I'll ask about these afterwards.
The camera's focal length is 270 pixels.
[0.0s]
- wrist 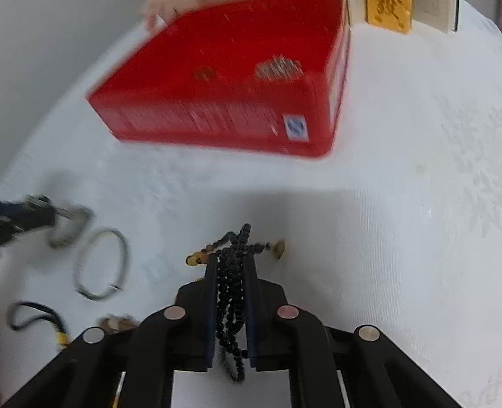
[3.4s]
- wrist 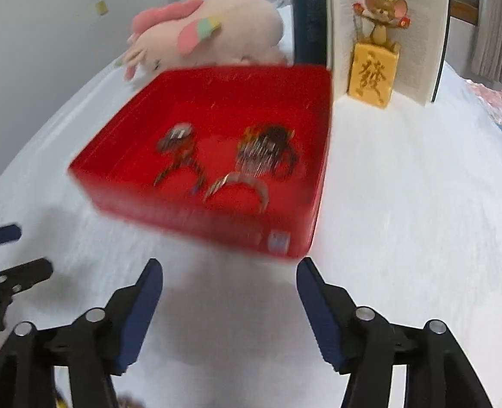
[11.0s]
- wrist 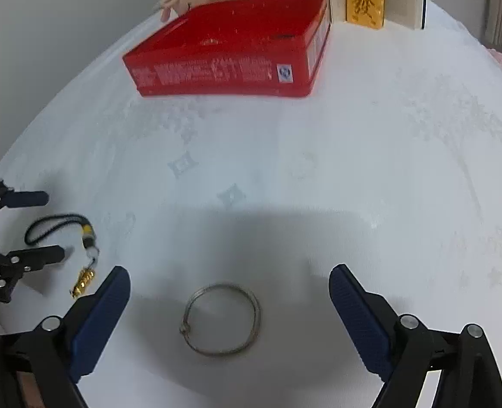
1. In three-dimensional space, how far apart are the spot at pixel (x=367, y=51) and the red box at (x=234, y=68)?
Approximately 8.0 in
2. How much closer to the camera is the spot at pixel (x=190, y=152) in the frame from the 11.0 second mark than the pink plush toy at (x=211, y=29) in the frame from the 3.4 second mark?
4.2 in
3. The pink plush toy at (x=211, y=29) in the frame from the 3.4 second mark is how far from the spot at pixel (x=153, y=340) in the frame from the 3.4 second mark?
Approximately 16.6 in
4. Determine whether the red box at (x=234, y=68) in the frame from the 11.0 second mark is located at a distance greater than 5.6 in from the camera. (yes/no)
Yes
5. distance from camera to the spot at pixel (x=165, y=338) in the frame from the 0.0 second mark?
Approximately 2.5 in
